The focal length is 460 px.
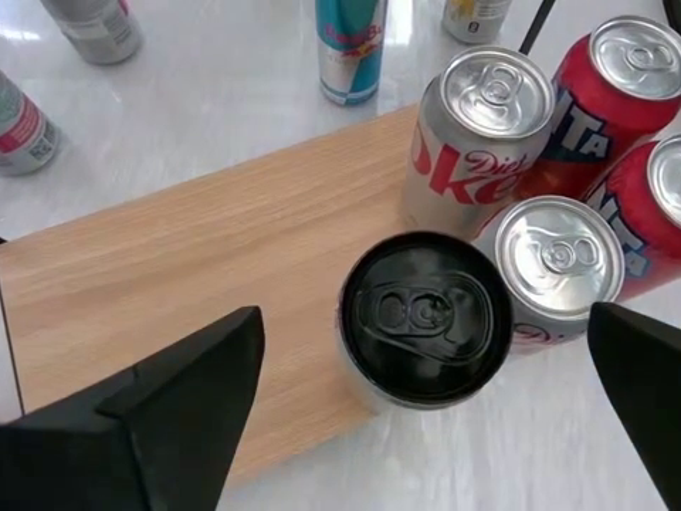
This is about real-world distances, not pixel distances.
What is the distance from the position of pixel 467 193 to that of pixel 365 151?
11.5 cm

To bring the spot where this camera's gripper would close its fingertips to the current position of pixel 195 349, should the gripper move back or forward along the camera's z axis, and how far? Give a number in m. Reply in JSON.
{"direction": "back", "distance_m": 0.025}

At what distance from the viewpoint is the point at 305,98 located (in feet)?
1.323

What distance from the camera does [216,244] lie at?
0.310 metres

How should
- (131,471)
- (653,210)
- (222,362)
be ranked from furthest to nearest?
(653,210) → (222,362) → (131,471)

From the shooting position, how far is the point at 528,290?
178 millimetres

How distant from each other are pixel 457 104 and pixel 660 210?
3.98 inches

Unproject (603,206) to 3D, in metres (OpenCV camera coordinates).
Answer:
(0.129, -0.024, 0.214)

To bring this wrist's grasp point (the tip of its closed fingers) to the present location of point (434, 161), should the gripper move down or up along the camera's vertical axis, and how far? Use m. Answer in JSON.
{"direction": "up", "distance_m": 0.066}

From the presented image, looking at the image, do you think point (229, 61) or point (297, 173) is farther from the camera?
point (229, 61)

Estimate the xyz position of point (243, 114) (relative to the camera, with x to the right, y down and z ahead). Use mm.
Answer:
(-81, -119, 398)

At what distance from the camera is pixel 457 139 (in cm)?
20.9

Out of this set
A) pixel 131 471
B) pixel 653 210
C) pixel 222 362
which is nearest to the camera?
pixel 131 471

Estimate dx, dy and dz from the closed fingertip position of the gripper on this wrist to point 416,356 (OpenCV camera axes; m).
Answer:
(0.002, 0.012, 0.028)

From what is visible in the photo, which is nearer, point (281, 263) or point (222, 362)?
point (222, 362)

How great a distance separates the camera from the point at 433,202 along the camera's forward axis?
0.852 ft

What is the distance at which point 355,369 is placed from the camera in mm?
135

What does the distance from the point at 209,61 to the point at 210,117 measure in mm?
59

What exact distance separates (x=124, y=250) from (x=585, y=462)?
337 millimetres

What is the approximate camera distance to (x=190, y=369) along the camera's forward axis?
78mm

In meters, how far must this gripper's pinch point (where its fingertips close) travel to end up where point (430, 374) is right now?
0.031

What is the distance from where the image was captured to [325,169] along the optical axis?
327 millimetres

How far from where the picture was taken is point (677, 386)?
0.073m

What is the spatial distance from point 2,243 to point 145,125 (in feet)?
0.461

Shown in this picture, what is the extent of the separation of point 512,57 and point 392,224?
0.131 meters

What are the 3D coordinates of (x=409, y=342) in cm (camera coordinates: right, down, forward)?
(2.1, 2.6, 13.7)

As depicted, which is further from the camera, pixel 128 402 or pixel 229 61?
pixel 229 61
